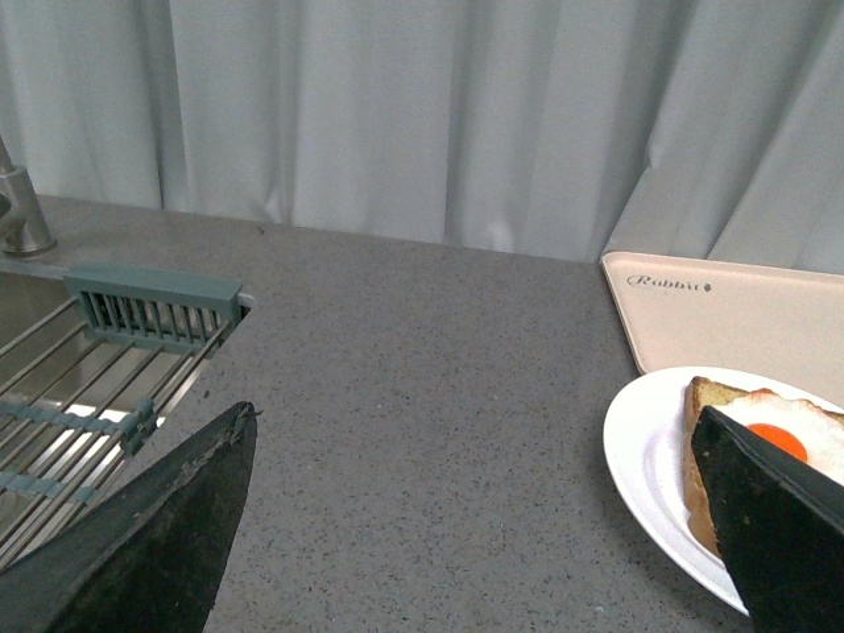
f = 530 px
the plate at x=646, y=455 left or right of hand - right
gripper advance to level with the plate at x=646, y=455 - 20.6 cm
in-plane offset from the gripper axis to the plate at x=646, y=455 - 15.5 cm to the right, 20.5 cm down
